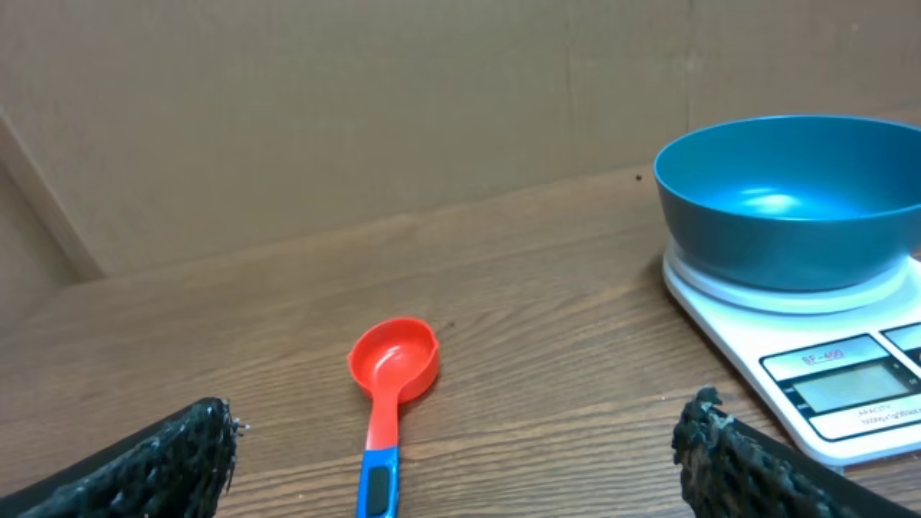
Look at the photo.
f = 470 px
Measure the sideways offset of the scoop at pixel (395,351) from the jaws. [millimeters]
52 millimeters to the left.
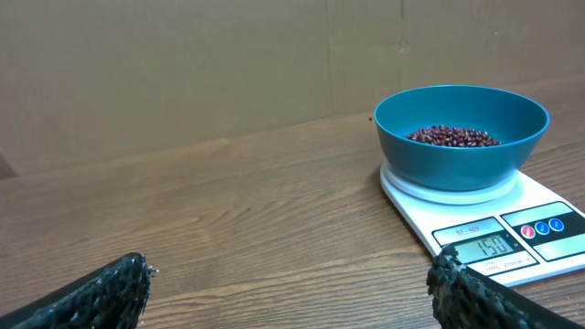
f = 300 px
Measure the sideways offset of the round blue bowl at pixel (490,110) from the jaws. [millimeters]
240 millimeters to the right.
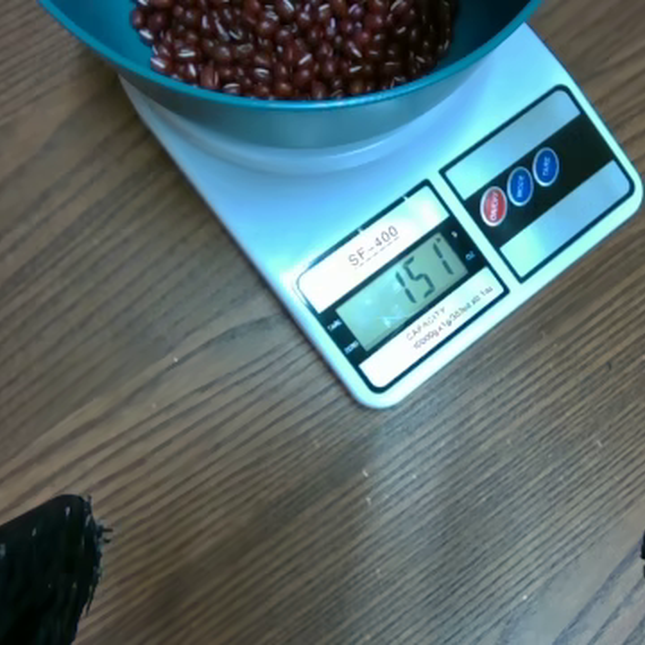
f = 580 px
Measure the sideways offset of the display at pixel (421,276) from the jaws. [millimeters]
16 millimeters to the right.
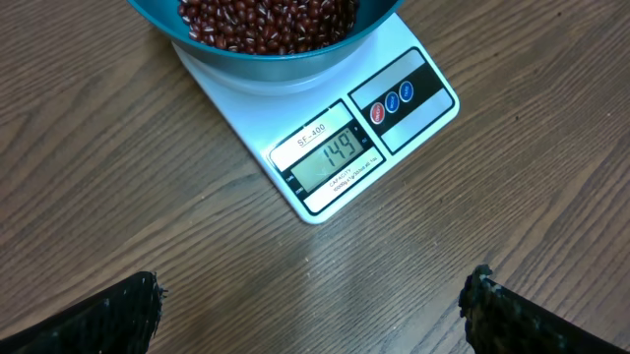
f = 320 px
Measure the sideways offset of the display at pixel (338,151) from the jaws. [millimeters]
16 millimeters to the right.
